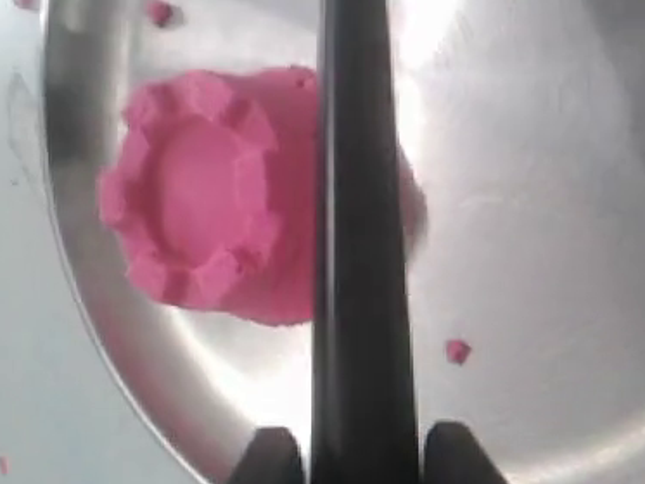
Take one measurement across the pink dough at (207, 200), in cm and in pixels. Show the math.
Real size ≈ 6.2 cm
Edge pixels: (207, 71), (207, 312)
Size in pixels = 312 - 71 = 241 px
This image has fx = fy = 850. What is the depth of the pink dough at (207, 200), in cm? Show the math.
Distance = focal length * real size / size in pixels = 850 * 6.2 / 241 = 21.9 cm
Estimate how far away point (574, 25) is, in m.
0.21
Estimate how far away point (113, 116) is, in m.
0.29
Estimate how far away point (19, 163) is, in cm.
33.8
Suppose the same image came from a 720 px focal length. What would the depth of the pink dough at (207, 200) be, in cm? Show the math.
Distance = focal length * real size / size in pixels = 720 * 6.2 / 241 = 18.5 cm
